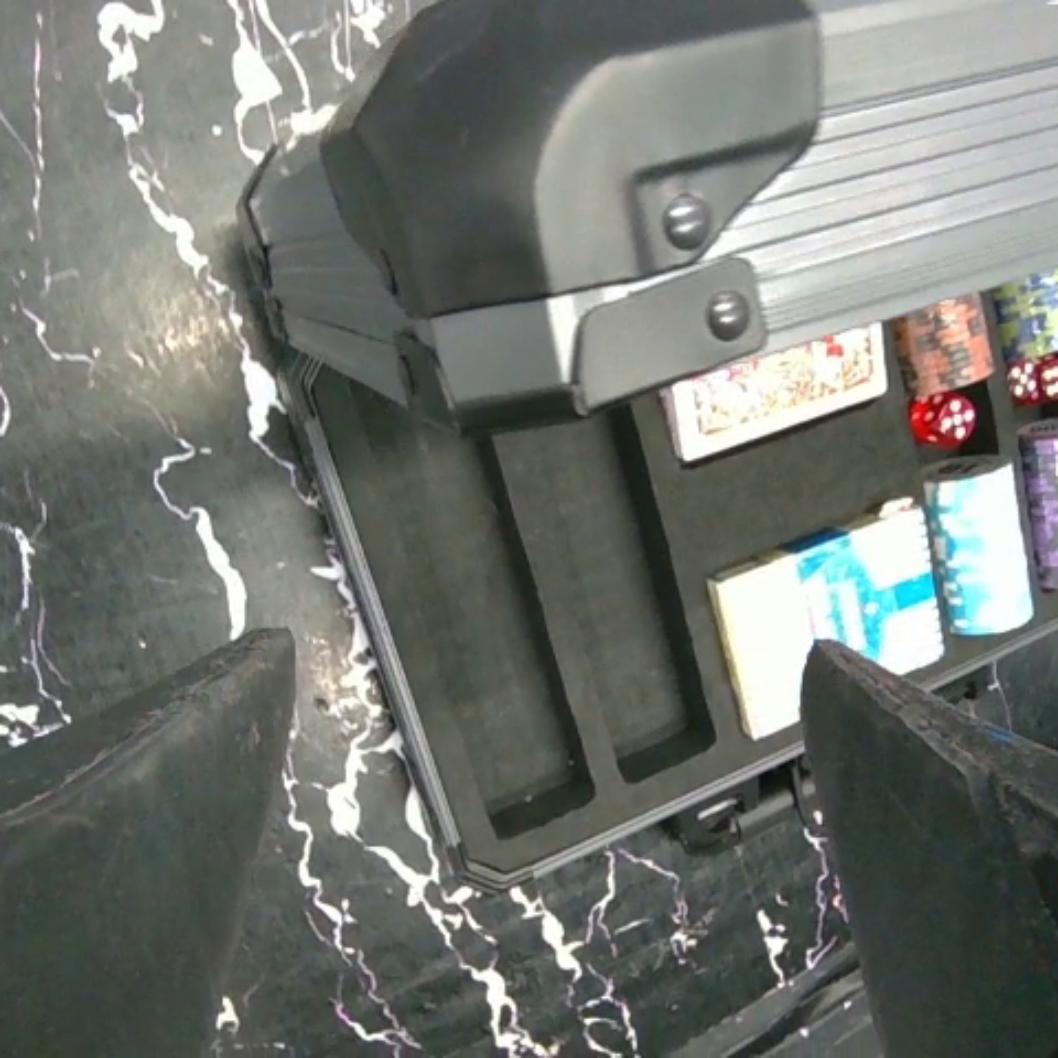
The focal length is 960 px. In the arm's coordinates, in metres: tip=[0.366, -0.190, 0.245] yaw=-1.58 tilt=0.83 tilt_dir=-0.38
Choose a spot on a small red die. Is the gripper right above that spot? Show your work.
Small red die: at (942, 413)
Going straight down, the gripper lands at: (354, 533)
Gap right in the picture ≈ 0.226 m
Gap up in the picture ≈ 0.040 m
Picture right, in the arm's axes = (cos(yaw), sin(yaw)) = (cos(-1.58), sin(-1.58)) = (-0.009, -1.000)
Picture up, in the arm's axes = (-sin(yaw), cos(yaw)) = (1.000, -0.009)
Move = gap right × picture right + gap up × picture up = 0.226 × (-0.009, -1.000) + 0.040 × (1.000, -0.009) = (0.038, -0.226) m
Goal = tip + move = (0.366, -0.190) + (0.038, -0.226) = (0.404, -0.416) m
Distance to move = √(0.038² + (-0.226)²) = 0.229 m
Lined up (within 0.02 m)? 0.229 ≥ 0.02, so no
